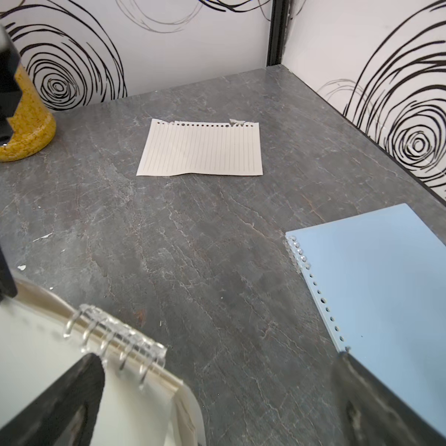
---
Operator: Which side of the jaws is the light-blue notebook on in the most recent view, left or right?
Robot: right
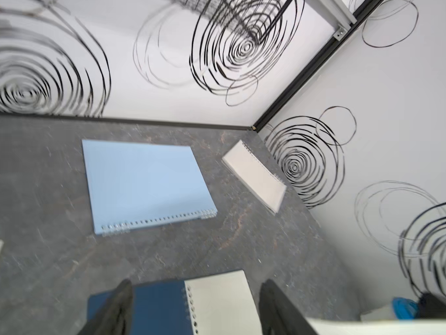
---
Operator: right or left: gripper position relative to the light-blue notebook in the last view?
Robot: right
